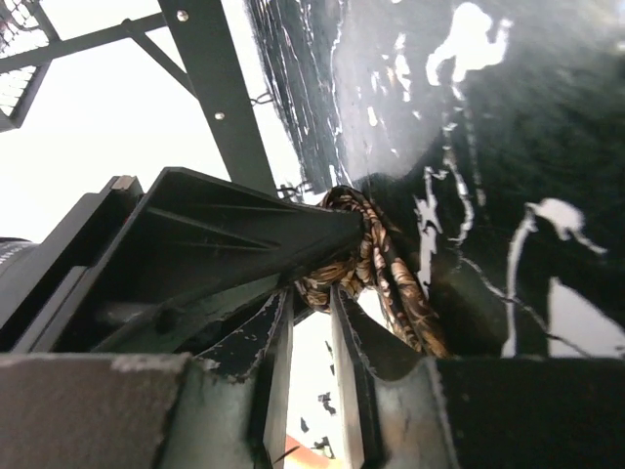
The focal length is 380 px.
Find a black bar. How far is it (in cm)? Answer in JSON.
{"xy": [202, 38], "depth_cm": 33.6}
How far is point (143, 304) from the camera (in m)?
0.113
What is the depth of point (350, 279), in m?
0.153
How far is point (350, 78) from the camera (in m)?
0.121
